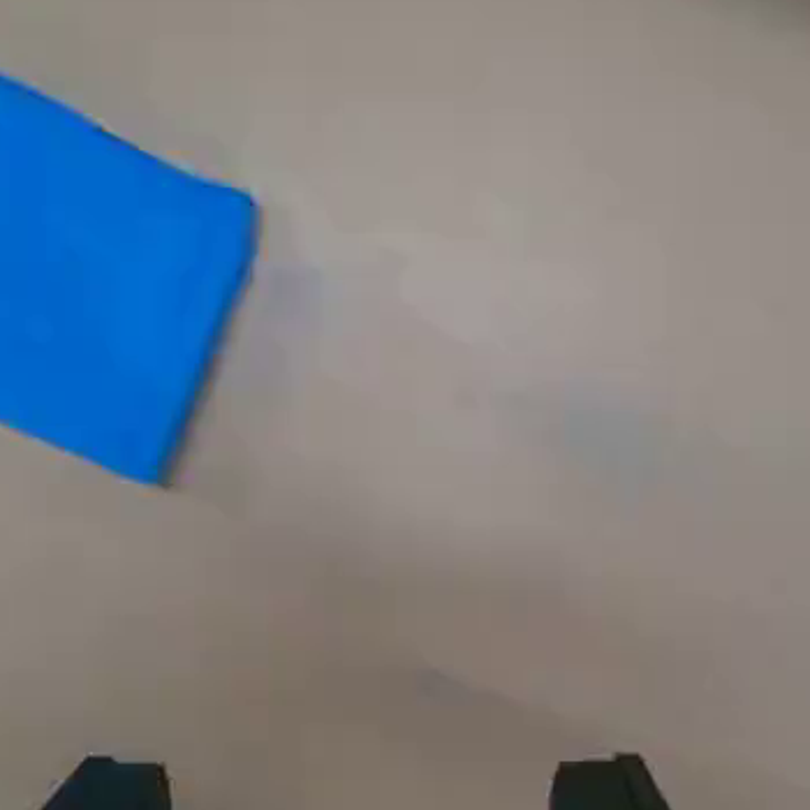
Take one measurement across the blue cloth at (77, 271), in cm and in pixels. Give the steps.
True span ≈ 17.6 cm
Endpoints: (13, 424), (130, 147)
Apparent span = √((130 - 13)² + (424 - 147)²) = 301 px
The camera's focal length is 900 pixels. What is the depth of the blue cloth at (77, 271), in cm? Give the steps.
Distance from the camera = focal length × true span / apparent span = 900 × 17.6 / 301 = 52.6 cm
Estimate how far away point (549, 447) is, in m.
0.56
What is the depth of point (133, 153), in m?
0.52
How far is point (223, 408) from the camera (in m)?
0.56
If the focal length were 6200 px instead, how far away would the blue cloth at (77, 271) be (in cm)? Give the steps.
Distance from the camera = focal length × true span / apparent span = 6200 × 17.6 / 301 = 362.5 cm
